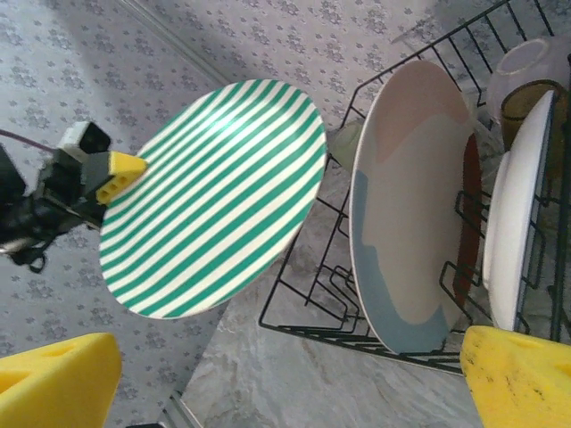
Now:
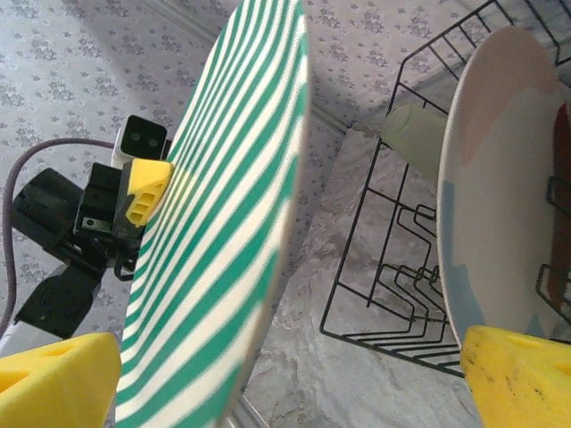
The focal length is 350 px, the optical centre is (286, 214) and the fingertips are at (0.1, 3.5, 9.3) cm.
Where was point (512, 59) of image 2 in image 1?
[425, 87]
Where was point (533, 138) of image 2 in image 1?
[445, 156]
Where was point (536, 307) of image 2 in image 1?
[441, 299]
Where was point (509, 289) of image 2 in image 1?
[414, 276]
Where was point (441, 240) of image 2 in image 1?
[352, 221]
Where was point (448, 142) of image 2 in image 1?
[363, 139]
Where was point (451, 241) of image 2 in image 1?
[362, 224]
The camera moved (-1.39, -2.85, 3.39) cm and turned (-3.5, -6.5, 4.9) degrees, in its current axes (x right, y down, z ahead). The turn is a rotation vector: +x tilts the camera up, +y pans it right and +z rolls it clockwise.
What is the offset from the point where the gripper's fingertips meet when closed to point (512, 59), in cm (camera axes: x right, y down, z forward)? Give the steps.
Match in image 1: (425, 87)
Lens distortion: small
Corrected for the turn = (425, 87) rotated by (3.5, 6.5, -4.9) degrees = (464, 40)
Disparity in x = 464 - 512 = -48 px
Pixels from centre = 464 - 286 = 178 px
Depth = (focal length * move right - pixels from centre * move ahead) / disparity = (350 * (-1.39) - 178 * 3.39) / (-48) = (-486.5 - 603.42) / (-48) = -1089.92 / (-48) = 22.7 cm
Right of the camera: about 14.9 cm
Down from the camera: about -10.2 cm
Offset = (right, down, depth) - fingertips = (14.9, -10.2, 22.7) - (0.1, 3.5, 9.3) = (14.8, -13.7, 13.4) cm
Between the fingers? no
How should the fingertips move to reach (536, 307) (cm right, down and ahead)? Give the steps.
Match in image 1: (441, 299)
Lens distortion: small
Corrected for the turn = (441, 299) rotated by (3.5, 6.5, -4.9) degrees = (495, 265)
Disparity in y = 265 - 307 = -42 px
Pixels from centre = 265 - 214 = 51 px
Depth = (focal length * move down - pixels from centre * move ahead) / disparity = (350 * (-2.85) - 51 * 3.39) / (-42) = (-997.5 - 172.89) / (-42) = -1170.39 / (-42) = 27.9 cm
Right of the camera: about 20.2 cm
Down from the camera: about 7.5 cm
Offset = (right, down, depth) - fingertips = (20.2, 7.5, 27.9) - (0.1, 3.5, 9.3) = (20.1, 4.0, 18.6) cm
Between the fingers? no
